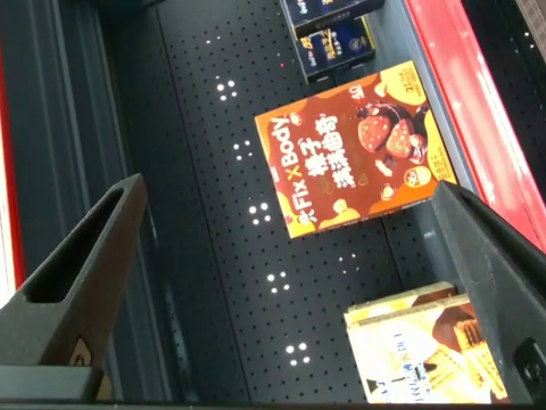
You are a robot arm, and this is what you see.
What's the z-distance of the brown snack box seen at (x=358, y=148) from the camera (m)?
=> I'd estimate 0.374 meters.
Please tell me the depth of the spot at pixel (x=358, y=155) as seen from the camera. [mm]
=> Its depth is about 373 millimeters.
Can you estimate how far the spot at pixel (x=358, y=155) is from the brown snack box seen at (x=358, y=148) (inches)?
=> About 0.3 inches.
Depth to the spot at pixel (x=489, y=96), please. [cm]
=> The depth is 31.2 centimeters.
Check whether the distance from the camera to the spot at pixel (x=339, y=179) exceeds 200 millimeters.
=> yes
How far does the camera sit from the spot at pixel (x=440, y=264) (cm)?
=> Estimated at 50.9 centimeters.
